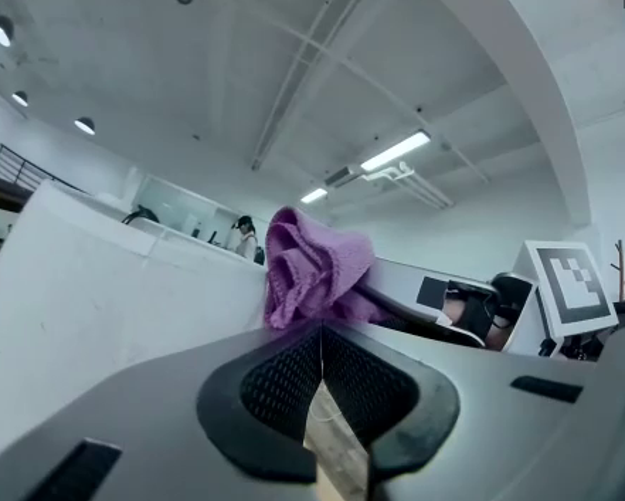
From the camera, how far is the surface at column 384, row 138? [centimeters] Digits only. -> 300.6
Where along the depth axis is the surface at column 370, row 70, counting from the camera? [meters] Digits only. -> 1.963
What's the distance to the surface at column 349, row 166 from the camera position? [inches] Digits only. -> 127.6
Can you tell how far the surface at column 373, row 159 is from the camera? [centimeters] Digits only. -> 278.2
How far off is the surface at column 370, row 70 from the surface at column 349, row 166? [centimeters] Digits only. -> 151.3
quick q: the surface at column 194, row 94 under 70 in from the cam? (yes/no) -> no
